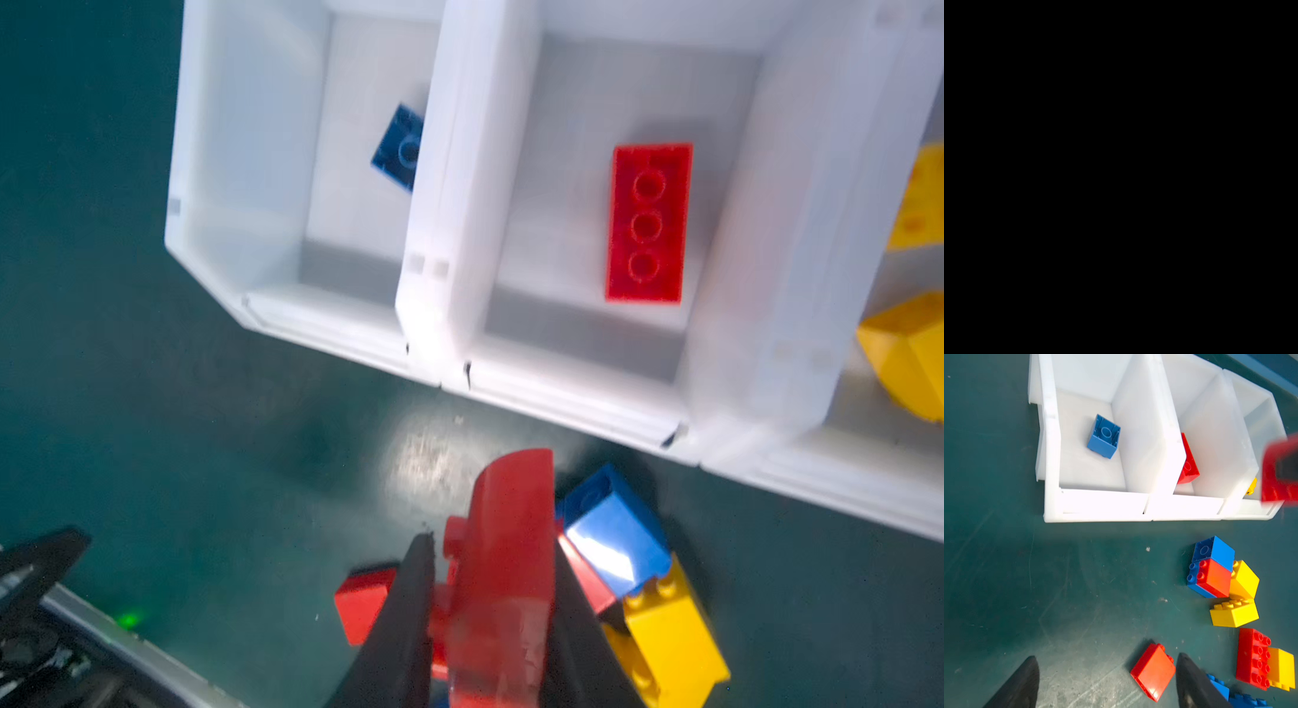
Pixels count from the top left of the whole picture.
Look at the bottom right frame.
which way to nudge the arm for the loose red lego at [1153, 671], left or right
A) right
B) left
A)
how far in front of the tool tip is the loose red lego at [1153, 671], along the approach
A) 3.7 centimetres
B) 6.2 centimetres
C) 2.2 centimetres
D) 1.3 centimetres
B)
